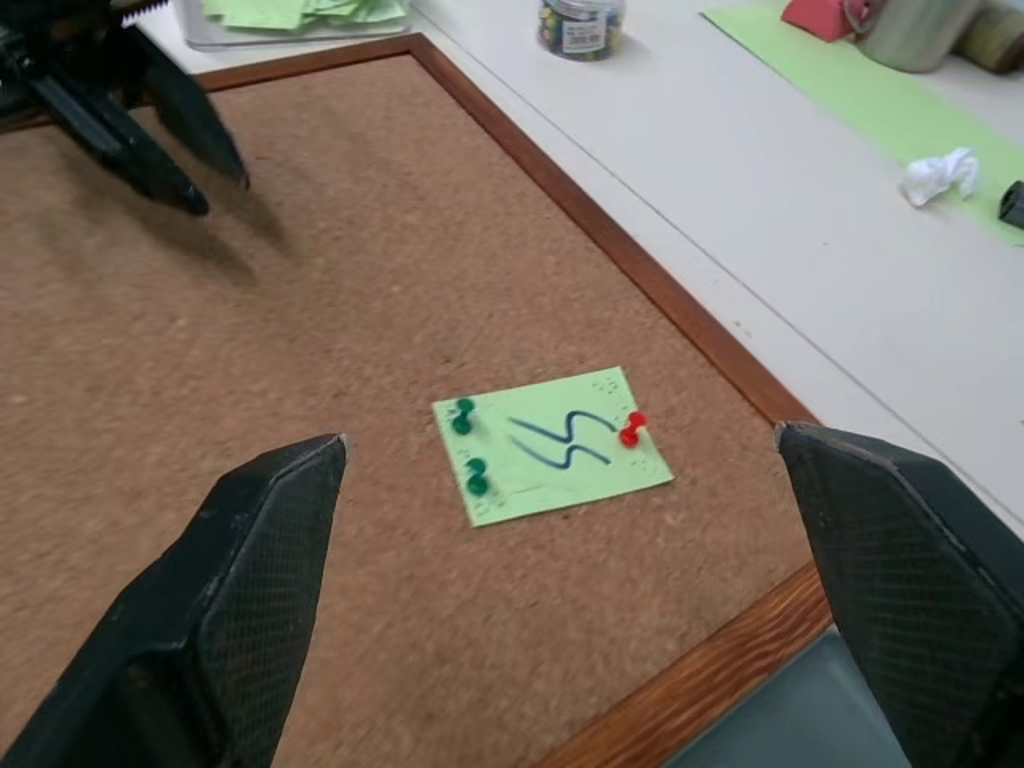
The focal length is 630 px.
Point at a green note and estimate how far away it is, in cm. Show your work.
Pixel: (552, 452)
Edge pixels: (451, 465), (623, 426)
Apparent span = √((623 − 451)² + (465 − 426)²) = 176 px
Physical span ≈ 6.6 cm
Distance from the camera = focal length × physical span ÷ apparent span = 630 × 6.6 ÷ 176 = 23.6 cm
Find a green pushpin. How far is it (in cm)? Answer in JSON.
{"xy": [464, 404], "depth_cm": 22.3}
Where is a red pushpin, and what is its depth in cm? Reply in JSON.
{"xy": [637, 420], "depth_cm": 22.4}
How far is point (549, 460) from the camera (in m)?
0.225
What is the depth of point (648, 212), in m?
0.337
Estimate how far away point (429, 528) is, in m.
0.204
